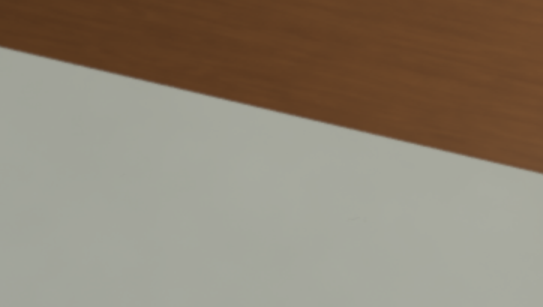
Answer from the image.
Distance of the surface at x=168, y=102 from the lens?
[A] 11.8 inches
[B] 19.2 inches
[A] 11.8 inches

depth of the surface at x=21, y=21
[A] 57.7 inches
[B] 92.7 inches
[A] 57.7 inches

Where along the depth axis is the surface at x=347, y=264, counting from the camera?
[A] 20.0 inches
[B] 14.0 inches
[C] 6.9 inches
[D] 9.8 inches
[D] 9.8 inches

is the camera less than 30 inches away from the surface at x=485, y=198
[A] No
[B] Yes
[B] Yes

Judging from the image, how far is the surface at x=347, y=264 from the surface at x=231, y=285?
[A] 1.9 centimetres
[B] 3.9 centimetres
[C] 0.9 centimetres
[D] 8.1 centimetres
[B] 3.9 centimetres

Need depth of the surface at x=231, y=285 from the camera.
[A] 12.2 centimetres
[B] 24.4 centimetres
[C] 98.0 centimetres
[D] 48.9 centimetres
[B] 24.4 centimetres

